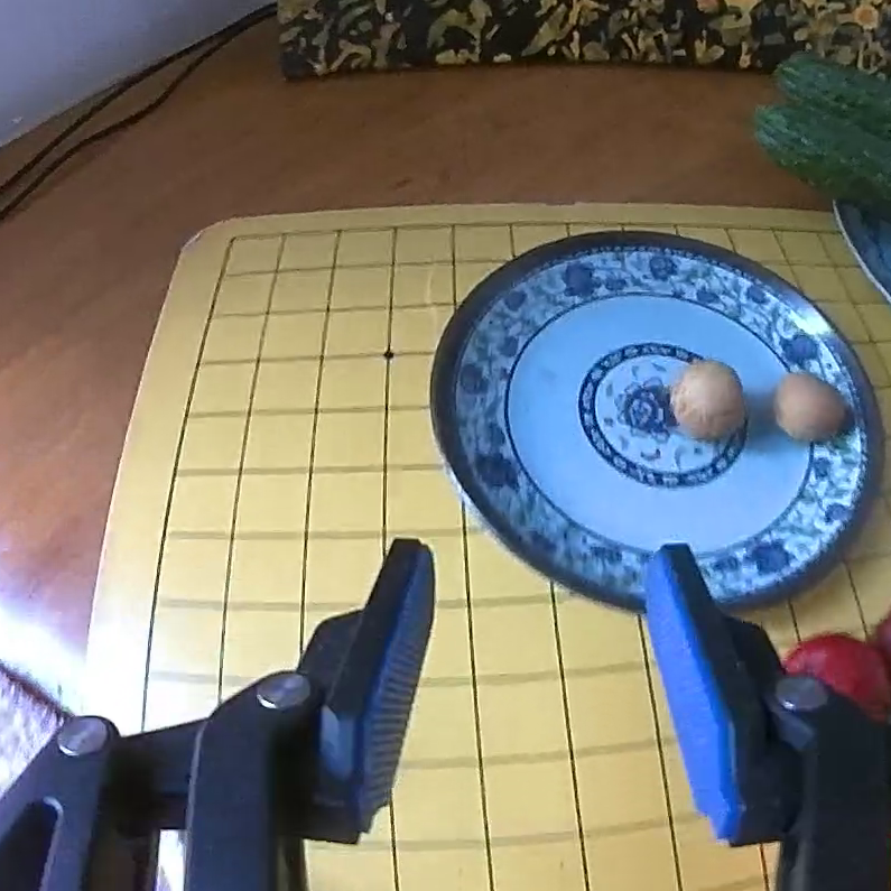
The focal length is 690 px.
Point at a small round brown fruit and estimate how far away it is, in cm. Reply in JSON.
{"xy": [709, 395], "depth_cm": 19.9}
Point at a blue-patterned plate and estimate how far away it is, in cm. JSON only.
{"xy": [560, 360], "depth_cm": 23.2}
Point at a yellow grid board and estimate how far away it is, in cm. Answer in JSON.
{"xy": [541, 851], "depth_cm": 14.4}
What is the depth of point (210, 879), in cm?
4.7
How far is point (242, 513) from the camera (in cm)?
19.4
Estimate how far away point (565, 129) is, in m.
0.333
